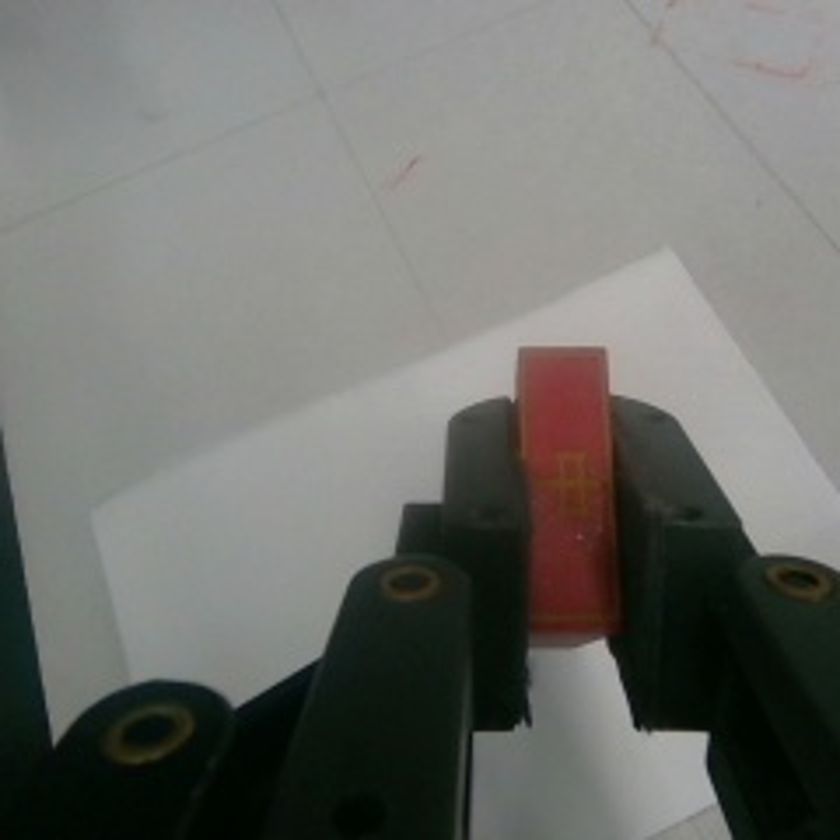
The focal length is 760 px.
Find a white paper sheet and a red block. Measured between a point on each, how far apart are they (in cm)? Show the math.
White paper sheet: at (239, 537), depth ~ 16.4 cm
Red block: at (565, 372), depth ~ 9.6 cm
Difference in the image plane ~ 7.1 cm
Depth difference = 16.4 - 9.6 = 6.8 cm
Straight-line distance = sqrt(difference in the image plane**2 + depth difference**2) = sqrt(7.1**2 + 6.8**2) = 9.8 cm
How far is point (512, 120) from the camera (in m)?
0.205
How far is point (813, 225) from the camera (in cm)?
18.0
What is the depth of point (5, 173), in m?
0.219
